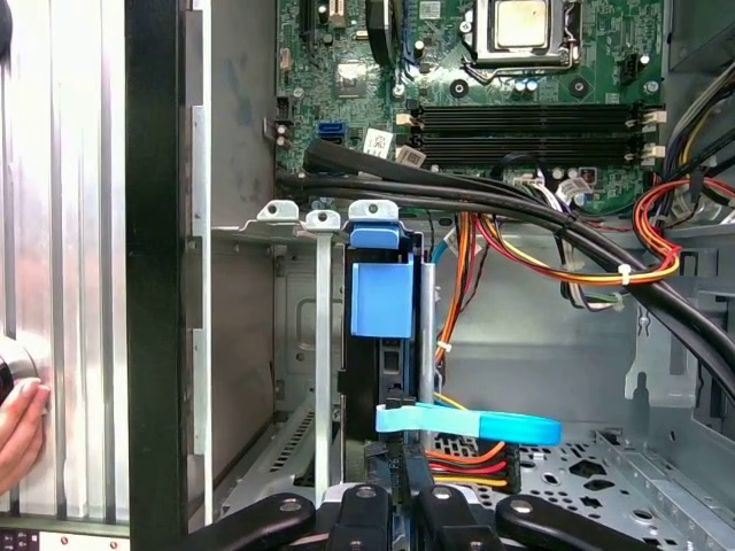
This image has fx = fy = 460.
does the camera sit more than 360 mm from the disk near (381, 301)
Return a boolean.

false

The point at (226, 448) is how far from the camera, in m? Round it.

approximately 0.23 m

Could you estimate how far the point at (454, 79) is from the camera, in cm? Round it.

approximately 29 cm

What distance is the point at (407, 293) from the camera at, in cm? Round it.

approximately 16 cm

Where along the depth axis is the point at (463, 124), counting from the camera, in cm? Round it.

approximately 29 cm

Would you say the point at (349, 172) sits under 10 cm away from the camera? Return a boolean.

false

